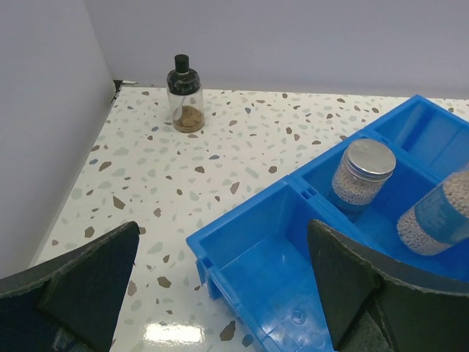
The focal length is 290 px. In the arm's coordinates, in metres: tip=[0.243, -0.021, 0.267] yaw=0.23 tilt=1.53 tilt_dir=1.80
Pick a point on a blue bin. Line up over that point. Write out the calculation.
Blue bin: pixel (251, 252)
Where the gripper would land: (228, 333)
Offset right in the picture ≈ 0.032 m
Offset up in the picture ≈ 0.105 m
Picture right, in the arm's axes = (cos(yaw), sin(yaw)) = (cos(0.23), sin(0.23)) = (0.974, 0.228)
Picture up, in the arm's axes = (-sin(yaw), cos(yaw)) = (-0.228, 0.974)
Move = offset right · picture right + offset up · picture up = 0.032 · (0.974, 0.228) + 0.105 · (-0.228, 0.974) = (0.007, 0.110) m
New position = tip + move = (0.243, -0.021) + (0.007, 0.110) = (0.250, 0.089) m
Length of the move = √(0.007² + 0.110²) = 0.110 m
Lined up before the move (within 0.02 m)? 0.110 ≥ 0.02, so no
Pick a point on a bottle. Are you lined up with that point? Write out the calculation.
Bottle: pixel (185, 89)
Where the gripper would land: (228, 333)
Offset right in the picture ≈ -0.081 m
Offset up in the picture ≈ 0.363 m
Picture right, in the arm's axes = (cos(yaw), sin(yaw)) = (cos(0.23), sin(0.23)) = (0.974, 0.228)
Picture up, in the arm's axes = (-sin(yaw), cos(yaw)) = (-0.228, 0.974)
Move = offset right · picture right + offset up · picture up = -0.081 · (0.974, 0.228) + 0.363 · (-0.228, 0.974) = (-0.162, 0.335) m
New position = tip + move = (0.243, -0.021) + (-0.162, 0.335) = (0.081, 0.314) m
Length of the move = √((-0.162)² + 0.335²) = 0.372 m
Lined up (within 0.02 m)? 0.372 ≥ 0.02, so no
